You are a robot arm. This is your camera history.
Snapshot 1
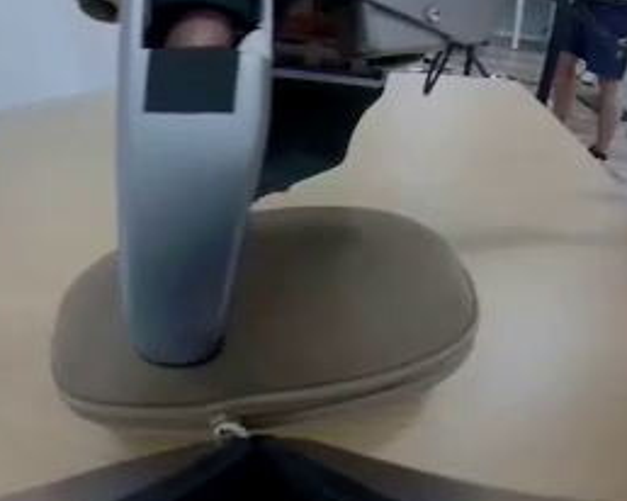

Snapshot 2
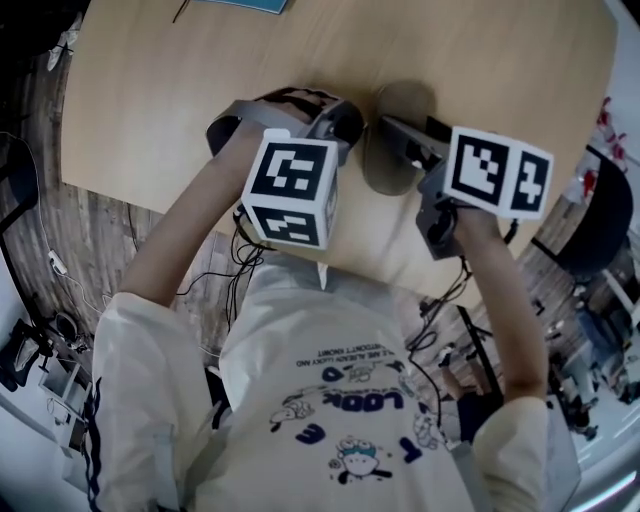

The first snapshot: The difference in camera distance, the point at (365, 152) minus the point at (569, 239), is 7.4 cm.
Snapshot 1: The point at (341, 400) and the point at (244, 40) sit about 10.5 cm from each other.
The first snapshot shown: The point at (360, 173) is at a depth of 26.3 cm.
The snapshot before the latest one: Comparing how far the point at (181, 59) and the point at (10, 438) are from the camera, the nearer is the point at (181, 59).
